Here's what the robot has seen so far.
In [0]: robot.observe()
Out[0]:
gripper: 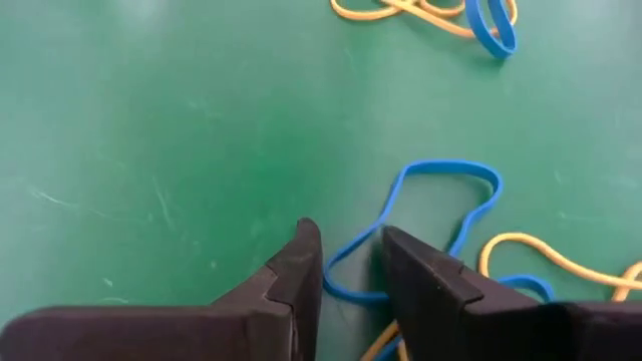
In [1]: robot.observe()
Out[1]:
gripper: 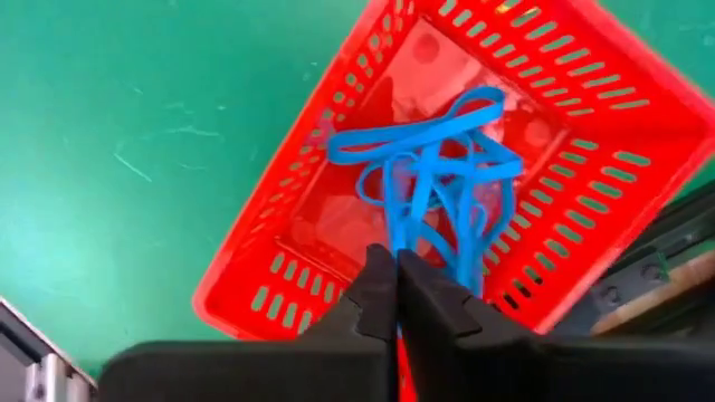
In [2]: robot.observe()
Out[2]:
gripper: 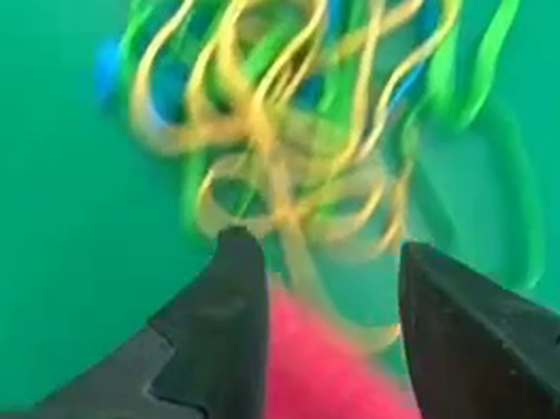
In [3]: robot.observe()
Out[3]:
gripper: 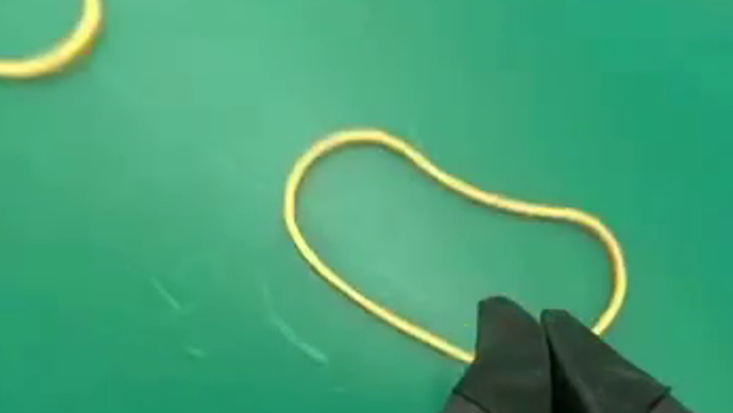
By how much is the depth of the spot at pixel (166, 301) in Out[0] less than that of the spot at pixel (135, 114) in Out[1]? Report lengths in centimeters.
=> 6.8 centimeters.
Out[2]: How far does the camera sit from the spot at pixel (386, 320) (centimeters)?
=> Approximately 22.4 centimeters.
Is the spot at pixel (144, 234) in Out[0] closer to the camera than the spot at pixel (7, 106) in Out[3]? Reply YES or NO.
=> YES.
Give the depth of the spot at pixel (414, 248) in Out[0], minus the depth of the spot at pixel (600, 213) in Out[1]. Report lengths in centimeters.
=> -4.7 centimeters.
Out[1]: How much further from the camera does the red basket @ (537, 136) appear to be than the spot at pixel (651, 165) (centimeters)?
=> Approximately 3.9 centimeters.
